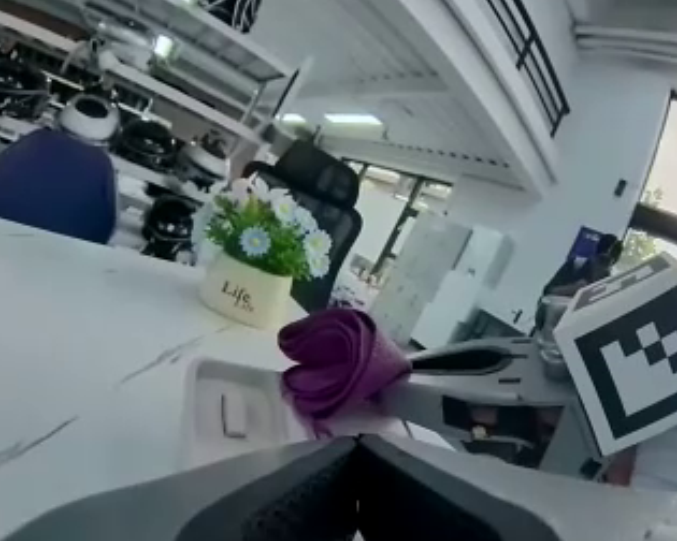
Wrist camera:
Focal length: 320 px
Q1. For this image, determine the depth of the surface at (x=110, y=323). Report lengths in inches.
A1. 11.5

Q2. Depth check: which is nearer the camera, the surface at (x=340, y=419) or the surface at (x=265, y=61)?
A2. surface at (x=340, y=419)

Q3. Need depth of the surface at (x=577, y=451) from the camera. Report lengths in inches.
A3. 4.6

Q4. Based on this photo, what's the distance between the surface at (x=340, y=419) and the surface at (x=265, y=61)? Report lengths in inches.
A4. 76.3

